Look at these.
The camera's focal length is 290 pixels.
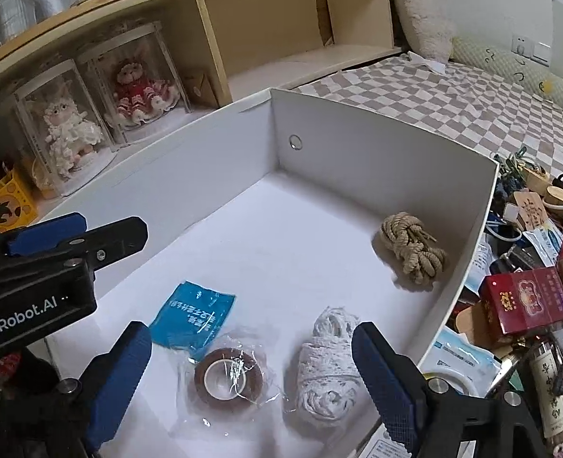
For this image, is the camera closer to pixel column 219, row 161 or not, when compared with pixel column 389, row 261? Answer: No
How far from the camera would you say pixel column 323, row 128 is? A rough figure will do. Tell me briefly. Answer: I'd estimate 307mm.
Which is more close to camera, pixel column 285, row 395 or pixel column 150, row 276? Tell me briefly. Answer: Pixel column 285, row 395, it seems.
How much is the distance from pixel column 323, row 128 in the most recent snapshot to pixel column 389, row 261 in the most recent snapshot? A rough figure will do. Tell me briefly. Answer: 156mm or so.
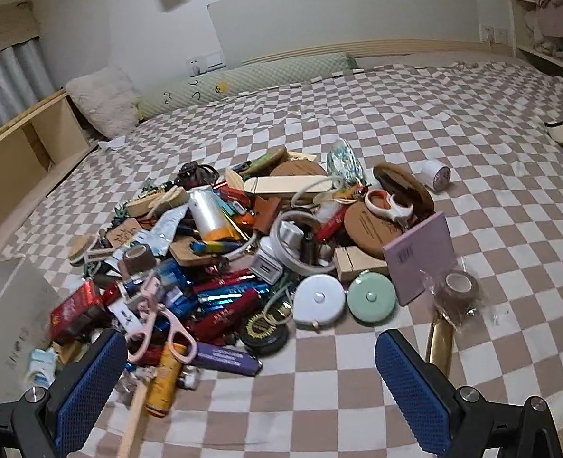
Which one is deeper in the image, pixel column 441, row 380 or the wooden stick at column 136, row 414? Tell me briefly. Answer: The wooden stick at column 136, row 414 is the farther one.
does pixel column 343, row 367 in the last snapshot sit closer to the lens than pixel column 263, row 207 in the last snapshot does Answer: Yes
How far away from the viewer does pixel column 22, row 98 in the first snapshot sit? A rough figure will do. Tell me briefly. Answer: 281mm, roughly.
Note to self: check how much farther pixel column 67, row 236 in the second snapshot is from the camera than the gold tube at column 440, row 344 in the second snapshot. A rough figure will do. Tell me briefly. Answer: Close to 326mm.
